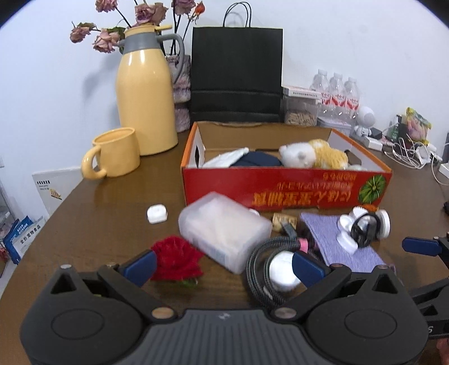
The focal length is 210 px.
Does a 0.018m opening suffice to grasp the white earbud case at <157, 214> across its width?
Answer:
no
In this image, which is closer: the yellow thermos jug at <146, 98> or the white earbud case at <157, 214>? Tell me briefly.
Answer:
The white earbud case is in front.
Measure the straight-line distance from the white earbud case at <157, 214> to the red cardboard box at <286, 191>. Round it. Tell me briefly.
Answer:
About 0.17m.
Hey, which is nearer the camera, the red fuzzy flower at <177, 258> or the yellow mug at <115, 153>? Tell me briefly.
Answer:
The red fuzzy flower sits closer.
